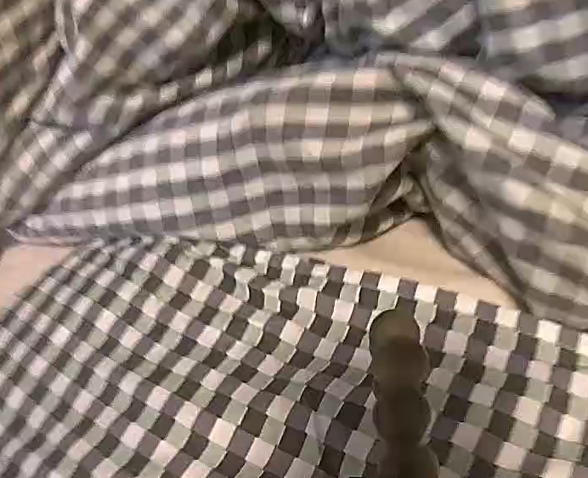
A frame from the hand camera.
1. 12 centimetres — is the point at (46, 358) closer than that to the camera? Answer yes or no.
no
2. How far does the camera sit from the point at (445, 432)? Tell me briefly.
Approximately 17.9 centimetres.
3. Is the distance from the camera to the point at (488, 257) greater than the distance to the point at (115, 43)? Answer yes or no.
no
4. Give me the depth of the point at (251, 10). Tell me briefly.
About 28.3 centimetres.
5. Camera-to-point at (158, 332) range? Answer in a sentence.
The depth is 25.3 centimetres.
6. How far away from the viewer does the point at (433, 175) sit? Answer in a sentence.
I'd say 23.1 centimetres.
